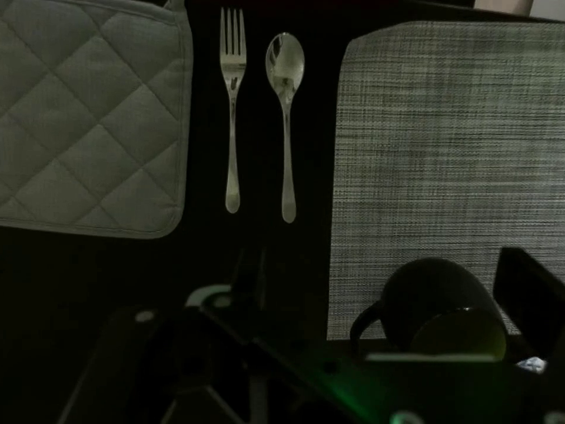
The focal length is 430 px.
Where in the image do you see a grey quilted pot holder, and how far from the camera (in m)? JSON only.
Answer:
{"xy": [66, 118], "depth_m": 0.385}

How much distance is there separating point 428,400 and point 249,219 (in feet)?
1.156

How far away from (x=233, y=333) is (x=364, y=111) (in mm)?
330

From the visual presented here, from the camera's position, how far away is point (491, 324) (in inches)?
13.99

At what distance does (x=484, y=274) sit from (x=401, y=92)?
0.217 m

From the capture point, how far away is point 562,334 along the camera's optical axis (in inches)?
3.66

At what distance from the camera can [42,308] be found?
452mm

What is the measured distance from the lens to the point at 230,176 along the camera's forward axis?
41.2 centimetres

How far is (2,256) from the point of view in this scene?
43.0cm

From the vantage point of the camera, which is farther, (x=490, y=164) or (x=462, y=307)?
(x=490, y=164)

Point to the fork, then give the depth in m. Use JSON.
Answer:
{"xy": [233, 129], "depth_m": 0.395}

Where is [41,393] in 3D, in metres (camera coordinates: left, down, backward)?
(0.268, 0.202, -0.490)

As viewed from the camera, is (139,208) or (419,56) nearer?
(419,56)

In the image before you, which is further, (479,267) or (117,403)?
(479,267)

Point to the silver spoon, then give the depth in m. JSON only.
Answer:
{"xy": [287, 129], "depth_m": 0.396}

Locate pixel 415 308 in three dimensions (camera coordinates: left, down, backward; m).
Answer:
(-0.116, 0.083, -0.370)

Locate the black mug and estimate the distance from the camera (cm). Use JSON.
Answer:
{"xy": [424, 300], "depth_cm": 36.9}

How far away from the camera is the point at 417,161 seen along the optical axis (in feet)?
1.357

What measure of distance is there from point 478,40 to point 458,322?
0.810 feet

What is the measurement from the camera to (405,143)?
407 mm

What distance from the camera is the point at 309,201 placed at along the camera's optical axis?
424 mm
